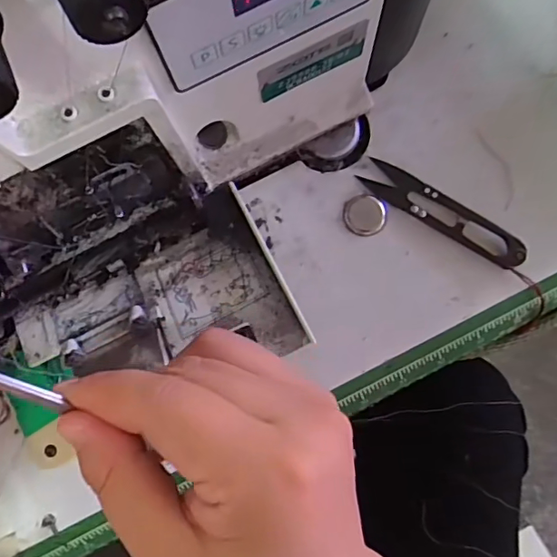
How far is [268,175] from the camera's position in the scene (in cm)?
30.4

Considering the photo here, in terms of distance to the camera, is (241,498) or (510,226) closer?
(241,498)

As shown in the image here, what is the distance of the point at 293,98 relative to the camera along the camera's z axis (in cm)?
28.6

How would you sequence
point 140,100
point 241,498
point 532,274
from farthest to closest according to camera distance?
point 532,274 → point 140,100 → point 241,498

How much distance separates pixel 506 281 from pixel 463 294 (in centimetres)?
2.5

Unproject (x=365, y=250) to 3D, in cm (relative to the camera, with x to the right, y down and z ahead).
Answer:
(5.0, -1.6, 29.7)

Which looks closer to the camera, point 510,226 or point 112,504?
point 112,504

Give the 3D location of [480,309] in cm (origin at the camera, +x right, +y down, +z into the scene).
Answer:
(11.4, 1.8, 29.1)

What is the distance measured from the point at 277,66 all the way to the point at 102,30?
13.6cm

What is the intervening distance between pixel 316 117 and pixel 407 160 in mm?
58

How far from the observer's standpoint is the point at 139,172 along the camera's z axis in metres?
0.246

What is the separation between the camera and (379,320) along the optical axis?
295 mm

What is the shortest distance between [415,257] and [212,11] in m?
0.175

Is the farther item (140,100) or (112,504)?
(140,100)

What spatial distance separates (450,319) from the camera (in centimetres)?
29.2

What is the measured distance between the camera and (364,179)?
0.301 m

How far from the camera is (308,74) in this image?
0.253m

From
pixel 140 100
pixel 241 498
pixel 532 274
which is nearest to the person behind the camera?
pixel 241 498

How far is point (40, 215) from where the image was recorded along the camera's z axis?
241mm

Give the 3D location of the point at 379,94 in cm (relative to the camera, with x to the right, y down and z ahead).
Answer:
(6.0, -11.0, 30.8)

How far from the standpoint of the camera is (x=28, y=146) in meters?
0.182

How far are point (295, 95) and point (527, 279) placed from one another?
0.165 metres

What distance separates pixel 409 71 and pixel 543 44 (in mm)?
82
